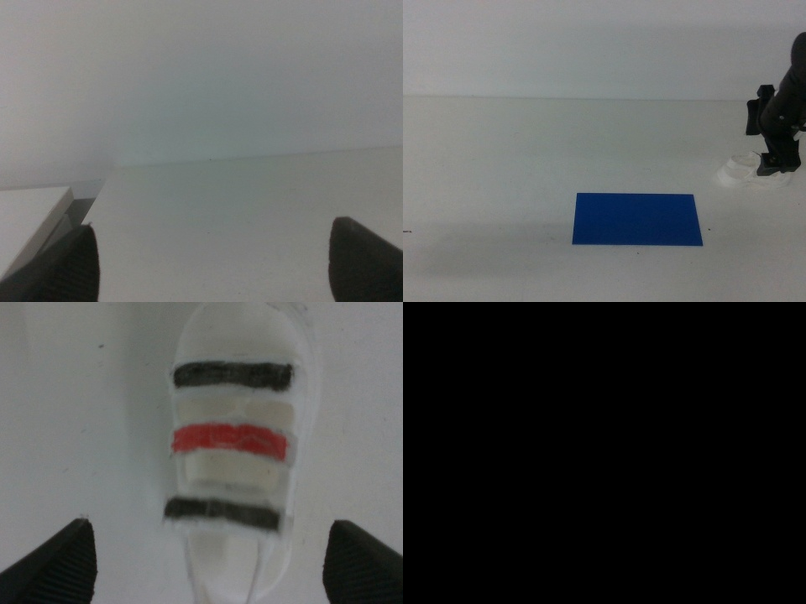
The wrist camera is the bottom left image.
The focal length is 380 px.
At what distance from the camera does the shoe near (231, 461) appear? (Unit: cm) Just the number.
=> 12
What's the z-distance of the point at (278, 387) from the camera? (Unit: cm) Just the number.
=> 13
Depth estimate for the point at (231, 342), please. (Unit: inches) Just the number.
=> 5
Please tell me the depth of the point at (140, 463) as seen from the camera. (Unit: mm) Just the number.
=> 181
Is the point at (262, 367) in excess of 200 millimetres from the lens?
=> No
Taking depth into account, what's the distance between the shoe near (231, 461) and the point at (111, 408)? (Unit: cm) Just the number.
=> 8
